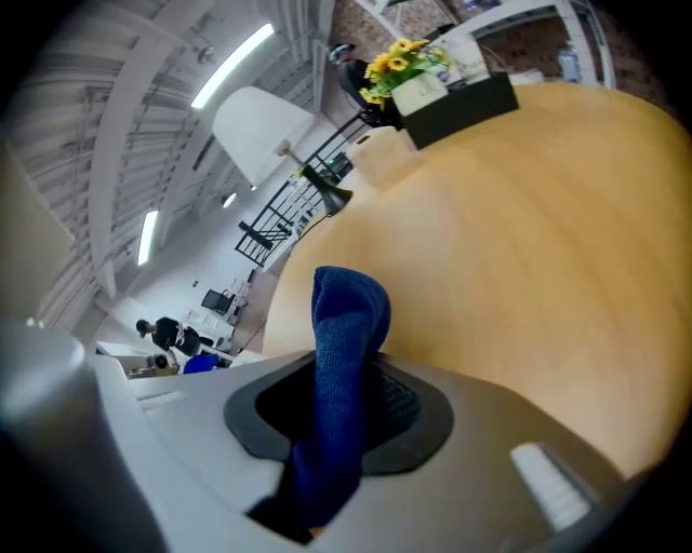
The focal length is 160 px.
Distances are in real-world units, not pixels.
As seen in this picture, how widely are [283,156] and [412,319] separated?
0.441 metres

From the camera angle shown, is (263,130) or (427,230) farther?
(263,130)

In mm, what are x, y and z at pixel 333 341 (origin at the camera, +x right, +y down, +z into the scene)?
(-6, 38, 86)

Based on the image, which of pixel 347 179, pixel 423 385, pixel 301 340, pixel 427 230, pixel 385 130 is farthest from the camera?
pixel 347 179

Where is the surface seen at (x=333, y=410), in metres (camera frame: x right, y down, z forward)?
(-0.005, 0.071, 0.069)

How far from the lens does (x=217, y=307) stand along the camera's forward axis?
3.113m

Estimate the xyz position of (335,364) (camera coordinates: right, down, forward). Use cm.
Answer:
(-0.4, 4.9, 8.0)

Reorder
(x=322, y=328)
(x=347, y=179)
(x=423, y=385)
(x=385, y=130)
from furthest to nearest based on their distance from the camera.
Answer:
(x=347, y=179) → (x=385, y=130) → (x=322, y=328) → (x=423, y=385)

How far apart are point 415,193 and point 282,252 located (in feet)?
10.892

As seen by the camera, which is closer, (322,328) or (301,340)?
(322,328)

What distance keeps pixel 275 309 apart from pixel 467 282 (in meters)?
0.358

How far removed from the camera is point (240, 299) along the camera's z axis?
11.850ft

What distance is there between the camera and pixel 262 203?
13.491 ft

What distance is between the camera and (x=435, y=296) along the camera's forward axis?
12.7 centimetres

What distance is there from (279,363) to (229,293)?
4.355m

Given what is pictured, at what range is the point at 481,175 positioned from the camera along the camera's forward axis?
0.489ft

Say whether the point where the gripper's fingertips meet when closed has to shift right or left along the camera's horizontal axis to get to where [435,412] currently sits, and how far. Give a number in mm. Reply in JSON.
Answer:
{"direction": "right", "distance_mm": 39}

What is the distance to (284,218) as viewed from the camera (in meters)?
3.300

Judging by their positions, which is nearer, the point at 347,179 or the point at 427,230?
the point at 427,230

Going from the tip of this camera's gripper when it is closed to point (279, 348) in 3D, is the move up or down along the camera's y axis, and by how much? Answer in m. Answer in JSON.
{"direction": "down", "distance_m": 0.076}

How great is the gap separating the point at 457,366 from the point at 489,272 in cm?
7.4

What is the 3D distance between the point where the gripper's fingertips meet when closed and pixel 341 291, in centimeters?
4.3

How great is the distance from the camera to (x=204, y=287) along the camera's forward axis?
3290mm

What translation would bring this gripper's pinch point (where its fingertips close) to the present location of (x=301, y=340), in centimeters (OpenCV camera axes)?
(-5.5, 4.7, 11.7)

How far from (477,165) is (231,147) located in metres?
0.451

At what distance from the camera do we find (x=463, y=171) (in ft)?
0.574

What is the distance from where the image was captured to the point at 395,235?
0.205 metres
